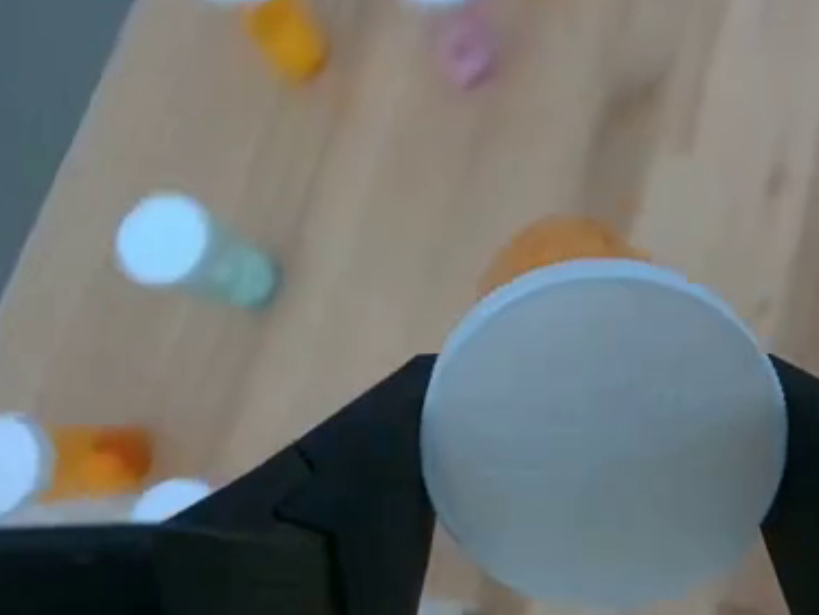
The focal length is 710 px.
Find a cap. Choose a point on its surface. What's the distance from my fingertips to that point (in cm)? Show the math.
Where the fingertips would meet: at (584, 388), depth ≈ 11.0 cm
Cap: at (602, 444), depth ≈ 8.5 cm
Ahead = object depth − fingertip depth = 8.5 − 11.0 = -2.5 cm
Right of the fingertips ≈ 0.0 cm
Down from the fingertips ≈ 0.3 cm
Total distance = √(ahead² + right² + down²) = √((-2.5)² + 0.0² + 0.3²) = 2.5 cm
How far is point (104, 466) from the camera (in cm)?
22.9
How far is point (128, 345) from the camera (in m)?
0.259
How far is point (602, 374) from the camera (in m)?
0.083
